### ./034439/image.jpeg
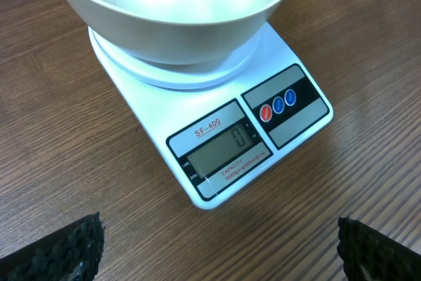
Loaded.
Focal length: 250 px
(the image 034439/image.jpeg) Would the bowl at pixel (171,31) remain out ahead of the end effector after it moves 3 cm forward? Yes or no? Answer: yes
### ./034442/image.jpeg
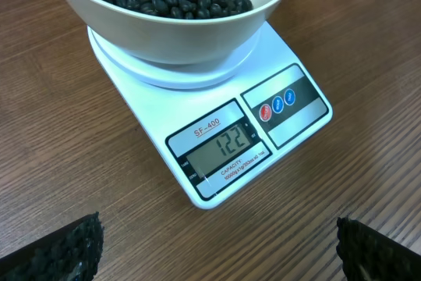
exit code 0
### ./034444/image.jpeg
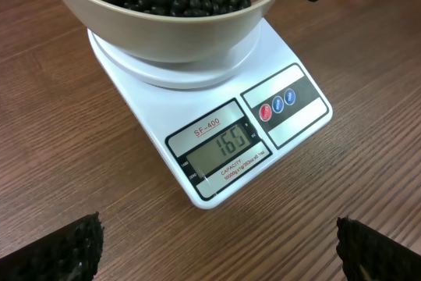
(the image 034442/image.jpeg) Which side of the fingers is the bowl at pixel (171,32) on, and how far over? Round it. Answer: Roughly 3 cm to the left.
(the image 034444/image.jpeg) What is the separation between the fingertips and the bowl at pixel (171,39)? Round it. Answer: 10 cm.
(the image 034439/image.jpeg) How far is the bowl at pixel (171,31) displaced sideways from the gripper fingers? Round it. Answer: Close to 3 cm to the left.
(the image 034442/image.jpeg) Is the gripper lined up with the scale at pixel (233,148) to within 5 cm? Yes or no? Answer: yes
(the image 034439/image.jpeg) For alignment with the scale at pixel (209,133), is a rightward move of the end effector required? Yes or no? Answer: no
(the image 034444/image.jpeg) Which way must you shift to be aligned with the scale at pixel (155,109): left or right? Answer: Should be left.
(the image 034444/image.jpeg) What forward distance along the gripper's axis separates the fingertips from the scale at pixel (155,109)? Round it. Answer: 11 cm from the fingertips.
